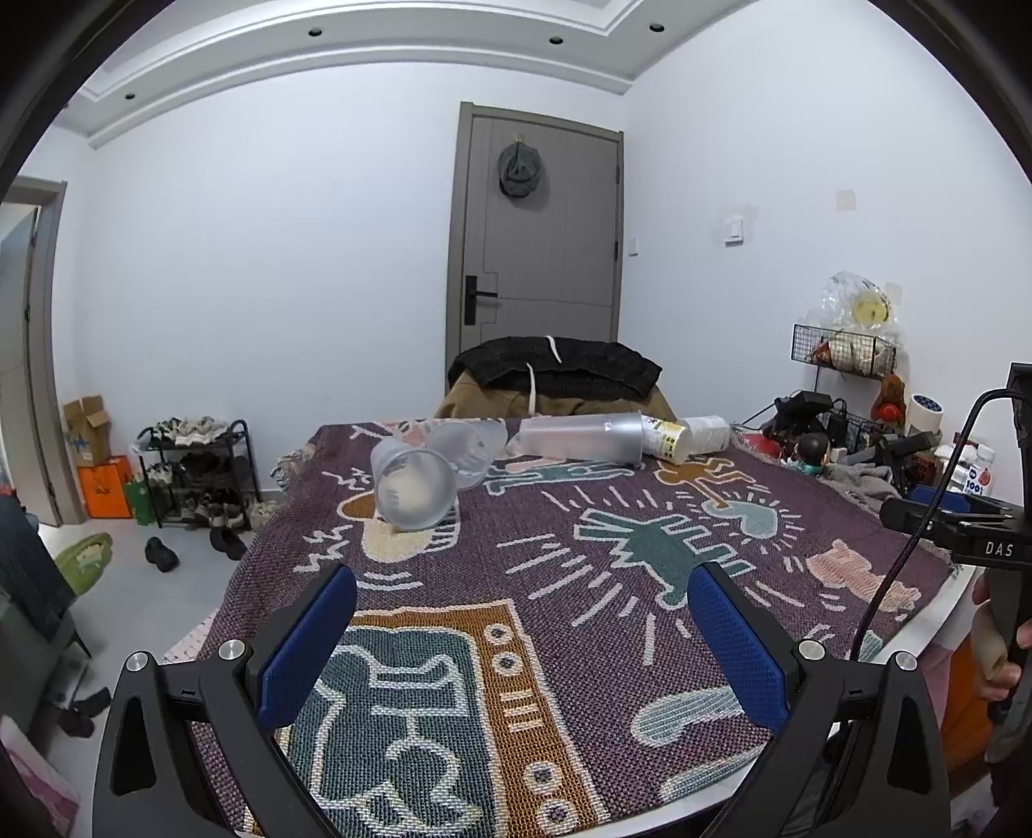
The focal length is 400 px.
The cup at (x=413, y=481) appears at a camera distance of 38 centimetres.
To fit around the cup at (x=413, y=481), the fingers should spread 8 centimetres.
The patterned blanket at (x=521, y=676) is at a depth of 23 centimetres.
